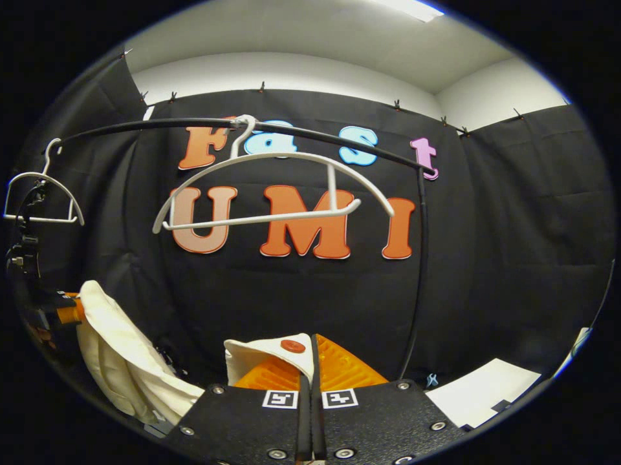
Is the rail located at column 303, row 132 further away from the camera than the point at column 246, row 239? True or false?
False.
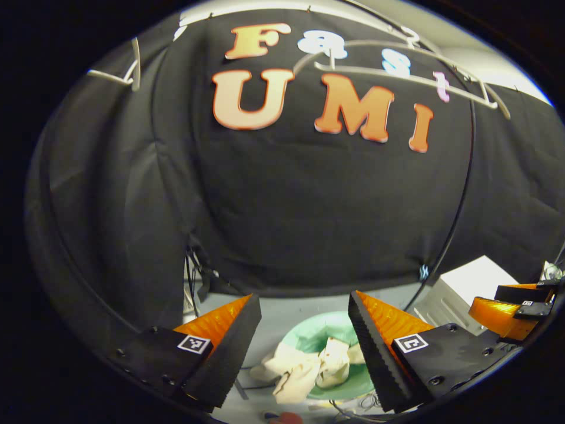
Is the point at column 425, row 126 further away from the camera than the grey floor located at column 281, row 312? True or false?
False.
